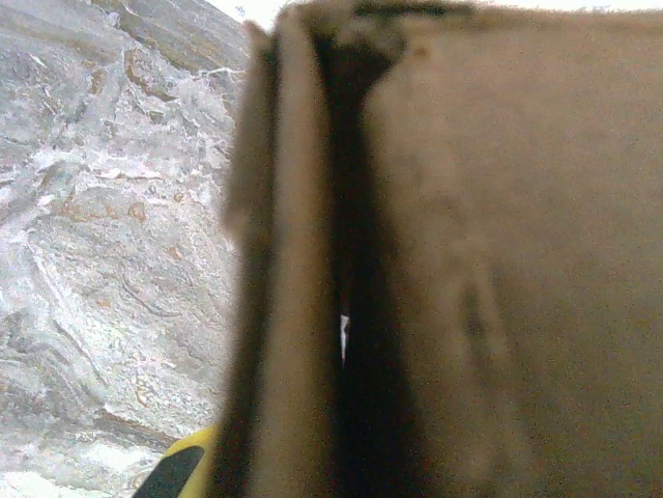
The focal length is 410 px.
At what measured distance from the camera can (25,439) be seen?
26.1cm

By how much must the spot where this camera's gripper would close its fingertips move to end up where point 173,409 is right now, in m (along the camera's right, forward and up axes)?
(-0.124, 0.210, -0.085)

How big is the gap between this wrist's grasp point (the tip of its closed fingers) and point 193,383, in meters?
0.26

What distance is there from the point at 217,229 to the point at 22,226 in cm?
13.6

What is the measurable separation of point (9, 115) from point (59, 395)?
0.677 feet

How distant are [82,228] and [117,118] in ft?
0.32

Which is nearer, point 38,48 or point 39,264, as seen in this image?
point 39,264

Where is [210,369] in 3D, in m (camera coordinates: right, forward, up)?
(-0.100, 0.322, -0.095)

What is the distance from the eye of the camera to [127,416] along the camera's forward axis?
289mm

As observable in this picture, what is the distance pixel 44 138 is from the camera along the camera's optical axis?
11.96 inches

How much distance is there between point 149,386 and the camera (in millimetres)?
300

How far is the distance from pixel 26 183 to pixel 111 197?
0.181ft

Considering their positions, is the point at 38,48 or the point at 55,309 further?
the point at 38,48

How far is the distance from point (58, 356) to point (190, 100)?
233mm

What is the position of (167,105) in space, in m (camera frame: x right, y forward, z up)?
(-0.148, 0.352, 0.126)

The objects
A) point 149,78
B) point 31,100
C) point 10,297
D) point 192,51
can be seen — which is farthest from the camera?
point 192,51

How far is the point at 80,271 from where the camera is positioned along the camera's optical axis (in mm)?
296

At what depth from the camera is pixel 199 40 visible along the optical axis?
14.97 inches

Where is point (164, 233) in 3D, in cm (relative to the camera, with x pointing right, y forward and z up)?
(-14.0, 32.8, 1.3)

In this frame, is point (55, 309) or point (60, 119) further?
point (60, 119)

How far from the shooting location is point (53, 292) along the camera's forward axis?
285 millimetres

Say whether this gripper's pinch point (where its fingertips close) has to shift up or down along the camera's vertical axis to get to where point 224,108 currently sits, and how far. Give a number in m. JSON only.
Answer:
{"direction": "up", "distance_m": 0.166}

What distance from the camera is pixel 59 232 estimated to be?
29.5 cm

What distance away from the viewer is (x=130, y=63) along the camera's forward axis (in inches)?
13.61

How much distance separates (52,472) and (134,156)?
23.3cm

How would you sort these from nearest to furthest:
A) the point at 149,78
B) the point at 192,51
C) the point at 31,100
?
the point at 31,100
the point at 149,78
the point at 192,51
